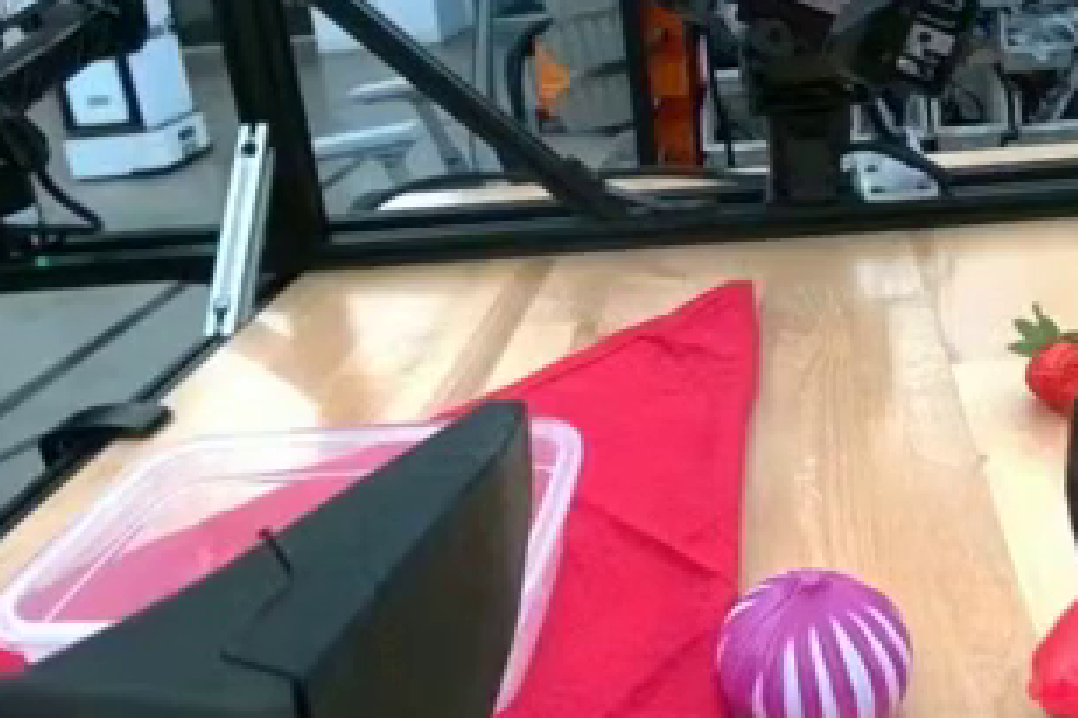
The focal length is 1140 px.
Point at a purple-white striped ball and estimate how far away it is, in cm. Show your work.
Location: (817, 653)
Opposite edges: (719, 660), (911, 660)
Size in the image = 911 - 719 = 192 px
Real size ≈ 5.4 cm
Distance from the camera = focal length * real size / size in the image = 1140 * 5.4 / 192 = 32.1 cm
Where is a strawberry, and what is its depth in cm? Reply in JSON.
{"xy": [1069, 369], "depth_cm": 48.7}
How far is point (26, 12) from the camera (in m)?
0.899
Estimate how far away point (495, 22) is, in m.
3.538
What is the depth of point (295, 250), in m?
0.792
